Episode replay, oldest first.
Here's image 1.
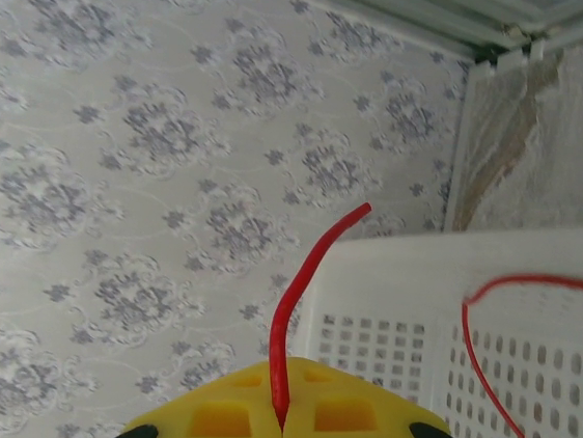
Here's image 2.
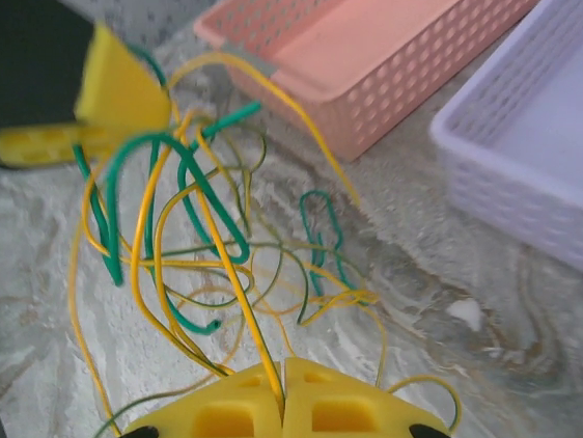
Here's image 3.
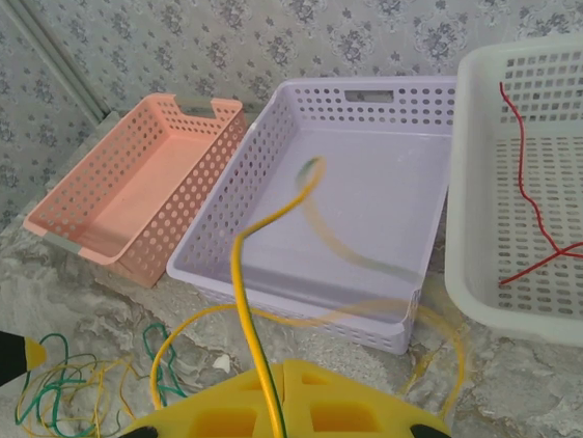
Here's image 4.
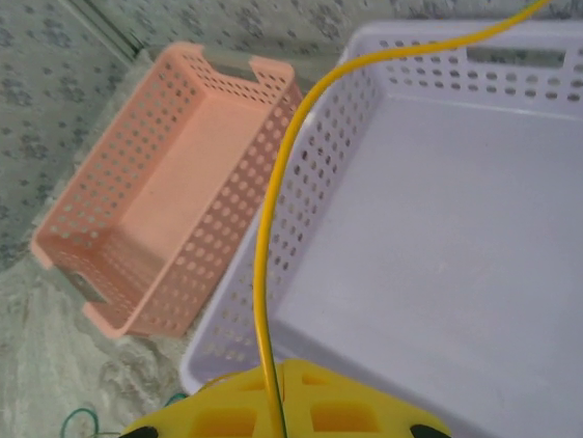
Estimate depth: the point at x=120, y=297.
42.5 centimeters
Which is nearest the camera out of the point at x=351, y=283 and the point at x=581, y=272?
the point at x=581, y=272
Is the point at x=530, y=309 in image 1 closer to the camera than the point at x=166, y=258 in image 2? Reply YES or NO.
YES
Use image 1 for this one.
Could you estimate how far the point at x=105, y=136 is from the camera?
26.0 centimeters
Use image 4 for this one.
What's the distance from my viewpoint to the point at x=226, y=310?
31.9 centimeters
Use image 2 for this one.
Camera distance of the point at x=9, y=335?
35.7 centimeters
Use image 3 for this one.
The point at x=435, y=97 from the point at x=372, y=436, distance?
51.6 centimeters
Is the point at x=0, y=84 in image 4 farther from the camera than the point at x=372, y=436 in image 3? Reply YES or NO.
YES
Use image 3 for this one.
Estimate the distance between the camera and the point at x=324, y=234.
49.5 centimeters
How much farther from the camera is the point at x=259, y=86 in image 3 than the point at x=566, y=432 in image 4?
43.6 centimeters
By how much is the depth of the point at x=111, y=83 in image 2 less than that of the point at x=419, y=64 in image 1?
20.6 centimeters
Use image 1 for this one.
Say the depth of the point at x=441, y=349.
29.9 centimeters
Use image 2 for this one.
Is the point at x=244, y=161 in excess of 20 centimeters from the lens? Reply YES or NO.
YES
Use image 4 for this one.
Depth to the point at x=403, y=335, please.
31.7 centimeters
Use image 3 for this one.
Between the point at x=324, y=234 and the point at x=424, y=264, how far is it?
16.7 centimeters
